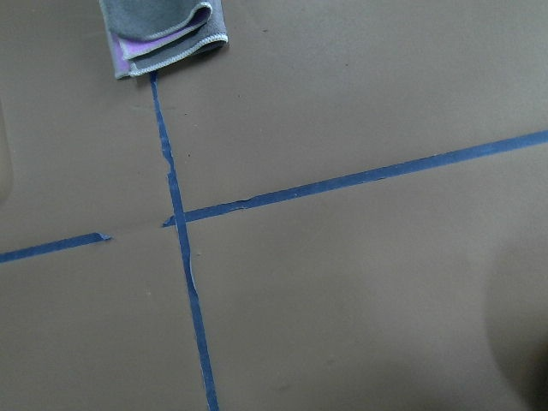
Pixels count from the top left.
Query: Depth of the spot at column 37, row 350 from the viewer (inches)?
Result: About 15.9 inches.
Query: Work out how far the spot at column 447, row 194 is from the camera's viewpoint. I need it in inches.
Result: It's roughly 13.3 inches from the lens.
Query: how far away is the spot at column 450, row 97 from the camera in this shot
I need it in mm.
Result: Close to 341 millimeters.
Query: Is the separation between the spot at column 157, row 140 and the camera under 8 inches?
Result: no
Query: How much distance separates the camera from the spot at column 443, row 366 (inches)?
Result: Approximately 13.1 inches.
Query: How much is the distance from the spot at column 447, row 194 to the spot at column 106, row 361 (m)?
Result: I'd say 0.357 meters.
